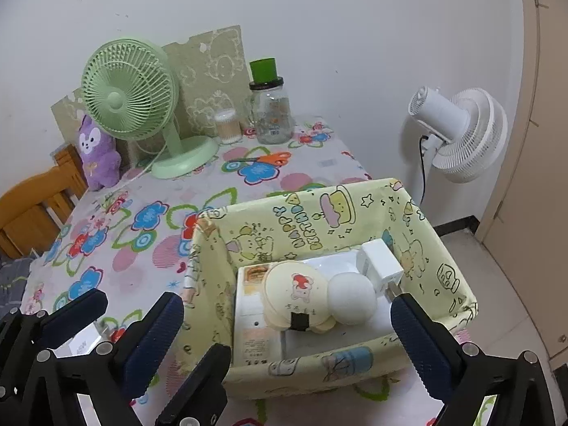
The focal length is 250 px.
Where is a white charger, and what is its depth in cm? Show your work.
Pixel: (377, 263)
Opposite edges: (364, 275), (393, 254)
Apparent span = √((393 − 364)² + (275 − 254)²) = 36 px
Actual span ≈ 3.5 cm
Distance = focal length × actual span ÷ apparent span = 250 × 3.5 ÷ 36 = 24.3 cm
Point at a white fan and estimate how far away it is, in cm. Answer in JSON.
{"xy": [466, 125], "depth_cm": 48.7}
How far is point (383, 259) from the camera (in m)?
0.226
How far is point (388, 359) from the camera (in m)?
0.119
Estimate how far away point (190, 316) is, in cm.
15.4
